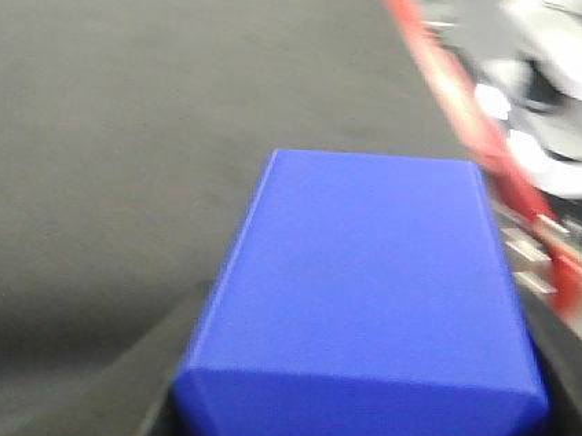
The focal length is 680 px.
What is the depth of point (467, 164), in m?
0.14
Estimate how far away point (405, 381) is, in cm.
8.1
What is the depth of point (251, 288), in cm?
9.7
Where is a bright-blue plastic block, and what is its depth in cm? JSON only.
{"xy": [358, 377], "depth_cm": 8.1}
